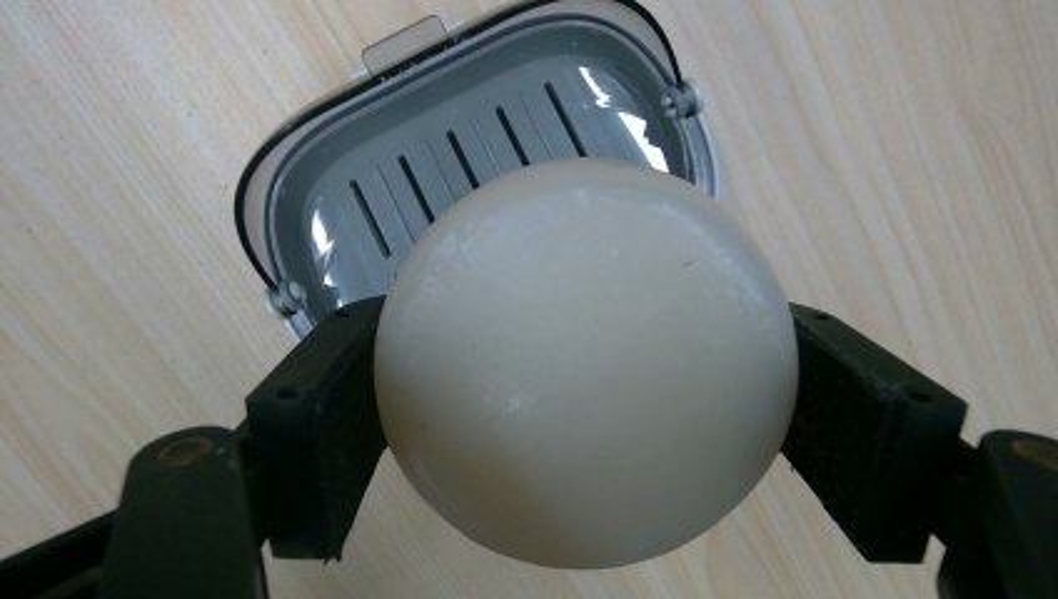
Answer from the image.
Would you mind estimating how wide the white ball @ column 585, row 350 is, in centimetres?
Around 6.3 cm.

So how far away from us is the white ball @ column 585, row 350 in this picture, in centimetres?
Around 7.5 cm.

